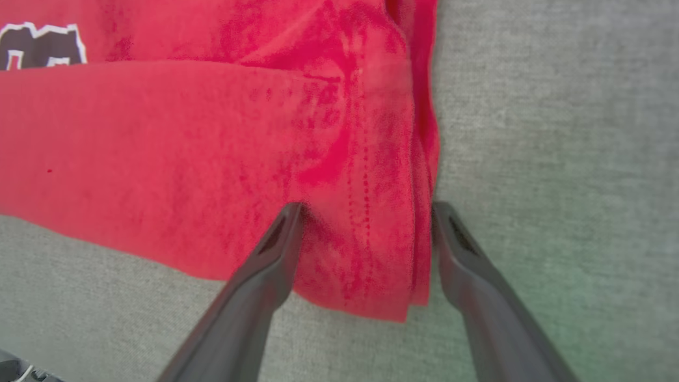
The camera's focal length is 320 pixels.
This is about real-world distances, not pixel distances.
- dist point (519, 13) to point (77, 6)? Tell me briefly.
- Estimated: 17.2 centimeters.
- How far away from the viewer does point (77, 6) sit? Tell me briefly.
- Depth: 13.7 centimeters.
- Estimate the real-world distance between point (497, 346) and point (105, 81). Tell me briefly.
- Just about 16.5 centimeters.
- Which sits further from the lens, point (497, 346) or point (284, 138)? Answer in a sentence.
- It's point (284, 138).
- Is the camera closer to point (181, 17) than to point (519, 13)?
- no
